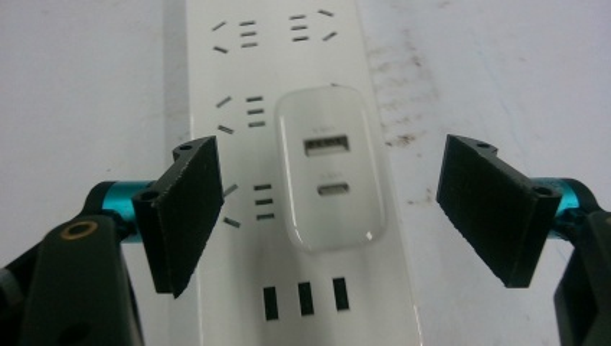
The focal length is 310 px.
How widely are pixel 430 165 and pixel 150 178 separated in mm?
150

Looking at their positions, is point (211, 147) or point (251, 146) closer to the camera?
point (211, 147)

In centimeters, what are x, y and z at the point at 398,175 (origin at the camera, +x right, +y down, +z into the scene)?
(4.9, 0.1, 16.6)

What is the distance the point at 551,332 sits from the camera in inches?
5.75

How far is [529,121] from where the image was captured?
6.78 inches

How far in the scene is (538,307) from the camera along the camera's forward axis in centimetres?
14.9

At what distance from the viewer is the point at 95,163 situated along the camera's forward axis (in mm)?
170

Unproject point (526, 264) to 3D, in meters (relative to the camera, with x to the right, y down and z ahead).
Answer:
(0.053, 0.022, 0.075)

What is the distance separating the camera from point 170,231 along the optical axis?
0.247ft

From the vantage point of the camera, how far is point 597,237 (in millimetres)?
62

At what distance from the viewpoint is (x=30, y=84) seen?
18.2 cm

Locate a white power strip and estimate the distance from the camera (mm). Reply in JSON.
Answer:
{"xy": [288, 65], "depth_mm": 149}

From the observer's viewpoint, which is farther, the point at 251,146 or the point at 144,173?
the point at 144,173

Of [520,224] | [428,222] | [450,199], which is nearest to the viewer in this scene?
[520,224]

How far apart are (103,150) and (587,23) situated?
11.47 inches

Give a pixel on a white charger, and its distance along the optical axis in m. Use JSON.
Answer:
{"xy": [332, 169], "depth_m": 0.136}

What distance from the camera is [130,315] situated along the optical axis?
50mm

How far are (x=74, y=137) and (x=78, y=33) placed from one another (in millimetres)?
68

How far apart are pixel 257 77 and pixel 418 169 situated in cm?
9.5
